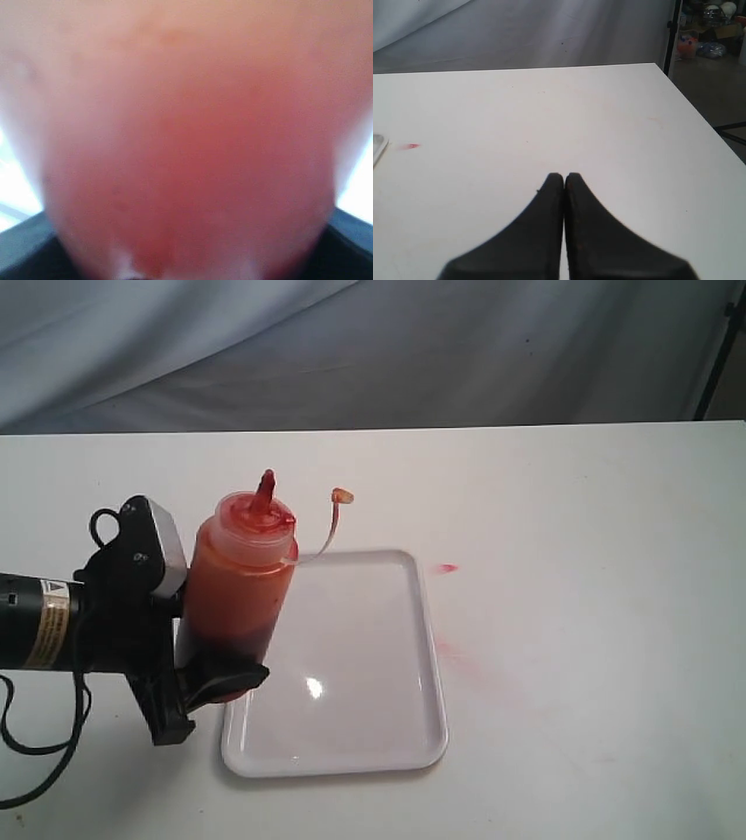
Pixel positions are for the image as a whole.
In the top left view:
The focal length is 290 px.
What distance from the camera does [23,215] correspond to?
0.210 metres

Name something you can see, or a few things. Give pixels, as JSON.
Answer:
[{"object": "bottle", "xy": [186, 140]}]

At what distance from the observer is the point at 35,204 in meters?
0.211

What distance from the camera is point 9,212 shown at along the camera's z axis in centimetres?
21.3

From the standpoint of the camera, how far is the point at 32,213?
0.685 ft
